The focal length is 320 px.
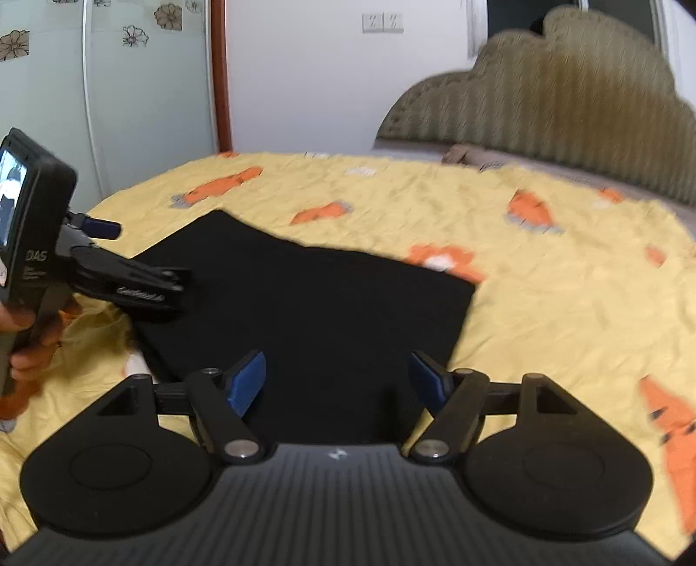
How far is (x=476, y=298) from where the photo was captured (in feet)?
1.040

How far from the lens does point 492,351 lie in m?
0.247

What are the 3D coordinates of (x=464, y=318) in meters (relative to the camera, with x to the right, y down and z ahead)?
(0.104, 0.031, 0.257)

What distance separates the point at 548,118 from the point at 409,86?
615 millimetres

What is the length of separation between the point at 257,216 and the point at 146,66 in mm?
1005

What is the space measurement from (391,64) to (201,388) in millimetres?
1426

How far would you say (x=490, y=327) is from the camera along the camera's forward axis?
0.273 meters

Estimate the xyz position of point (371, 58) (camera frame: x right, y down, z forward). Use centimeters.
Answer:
(13.2, -93.1, 113.6)

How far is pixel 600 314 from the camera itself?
0.941ft

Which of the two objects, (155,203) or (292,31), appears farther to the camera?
(292,31)

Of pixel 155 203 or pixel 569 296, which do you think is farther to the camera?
pixel 155 203

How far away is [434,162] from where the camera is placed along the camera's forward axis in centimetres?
130.9

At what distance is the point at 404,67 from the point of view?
1.125 metres

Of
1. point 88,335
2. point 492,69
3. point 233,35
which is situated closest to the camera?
point 88,335

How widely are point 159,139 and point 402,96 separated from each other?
0.999 m

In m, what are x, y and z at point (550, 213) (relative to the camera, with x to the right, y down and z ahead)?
(0.398, -0.128, 0.514)

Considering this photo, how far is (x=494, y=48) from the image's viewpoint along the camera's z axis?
95.0 centimetres

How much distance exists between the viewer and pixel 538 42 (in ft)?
2.839

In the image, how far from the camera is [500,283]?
337 millimetres

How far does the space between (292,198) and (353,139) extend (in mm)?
952

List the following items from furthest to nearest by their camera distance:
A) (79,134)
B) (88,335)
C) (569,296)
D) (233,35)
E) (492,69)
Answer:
(233,35) → (492,69) → (79,134) → (569,296) → (88,335)

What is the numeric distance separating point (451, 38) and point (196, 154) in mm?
1245

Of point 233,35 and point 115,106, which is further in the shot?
point 233,35
